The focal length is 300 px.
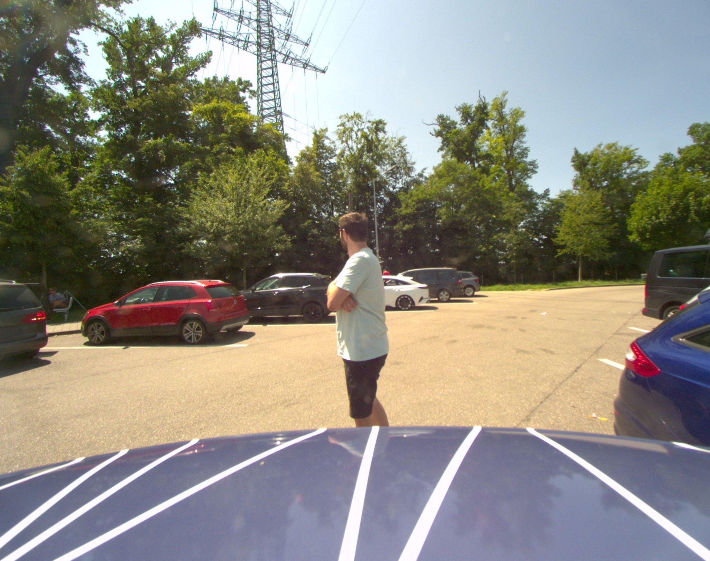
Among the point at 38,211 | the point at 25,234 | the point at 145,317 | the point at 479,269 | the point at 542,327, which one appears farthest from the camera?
the point at 479,269

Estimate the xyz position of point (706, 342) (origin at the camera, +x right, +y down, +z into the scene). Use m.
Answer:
(1.82, 0.32, 1.42)

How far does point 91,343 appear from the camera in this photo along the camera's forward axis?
765cm

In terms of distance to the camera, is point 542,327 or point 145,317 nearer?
point 145,317

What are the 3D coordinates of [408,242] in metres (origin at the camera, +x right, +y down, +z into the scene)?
(5.01, -3.42, 27.00)

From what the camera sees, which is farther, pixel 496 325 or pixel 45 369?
pixel 496 325

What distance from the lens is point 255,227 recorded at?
16.5 metres

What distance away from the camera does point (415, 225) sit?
85.2ft

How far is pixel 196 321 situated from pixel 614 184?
1909 inches

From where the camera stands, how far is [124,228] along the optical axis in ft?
80.4

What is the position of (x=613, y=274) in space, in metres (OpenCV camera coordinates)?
(32.26, -0.75, 34.95)

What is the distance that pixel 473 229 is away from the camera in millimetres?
26088

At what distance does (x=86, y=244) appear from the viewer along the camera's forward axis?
13.5 metres

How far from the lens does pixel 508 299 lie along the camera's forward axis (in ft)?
50.8

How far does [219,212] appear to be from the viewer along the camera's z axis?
18108 mm

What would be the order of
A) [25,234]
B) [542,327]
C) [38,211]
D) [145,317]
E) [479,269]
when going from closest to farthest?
[145,317]
[542,327]
[25,234]
[38,211]
[479,269]

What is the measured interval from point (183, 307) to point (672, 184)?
3640 cm

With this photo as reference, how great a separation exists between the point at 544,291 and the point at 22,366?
76.7 ft

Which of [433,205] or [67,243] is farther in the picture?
[433,205]

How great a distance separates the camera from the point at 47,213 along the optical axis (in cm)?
1312

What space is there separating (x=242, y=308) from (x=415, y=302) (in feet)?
21.0

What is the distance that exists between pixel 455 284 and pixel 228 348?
1058 centimetres

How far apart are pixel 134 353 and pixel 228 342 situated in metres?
1.93
